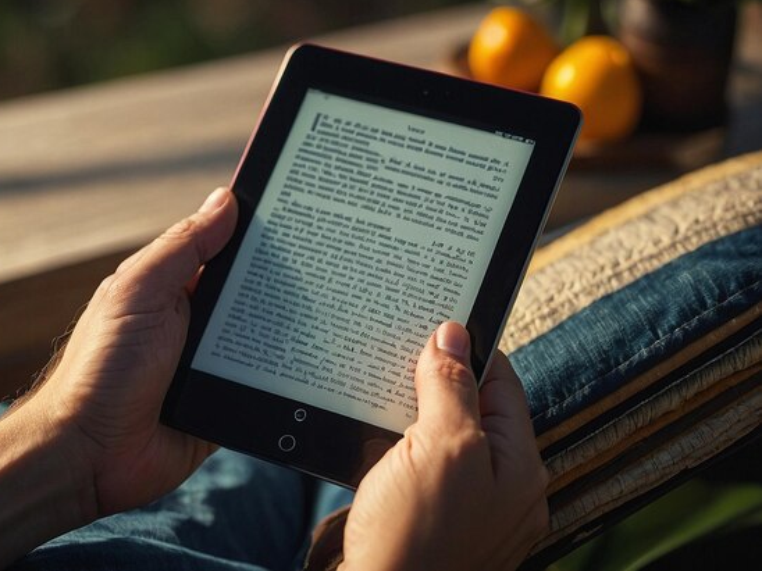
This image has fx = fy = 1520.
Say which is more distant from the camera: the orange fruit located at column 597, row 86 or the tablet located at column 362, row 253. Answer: That's the orange fruit.
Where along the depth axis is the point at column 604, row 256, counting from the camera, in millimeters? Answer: Estimated at 723 millimeters.
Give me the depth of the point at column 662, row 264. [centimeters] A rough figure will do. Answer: 69 centimeters.
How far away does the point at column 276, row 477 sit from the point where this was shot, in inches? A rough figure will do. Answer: It's roughly 32 inches from the lens.
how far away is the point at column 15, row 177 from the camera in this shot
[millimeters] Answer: Maybe 1100 millimeters.
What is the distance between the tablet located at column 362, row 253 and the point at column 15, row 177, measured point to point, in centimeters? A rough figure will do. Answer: I'd say 48 centimeters.
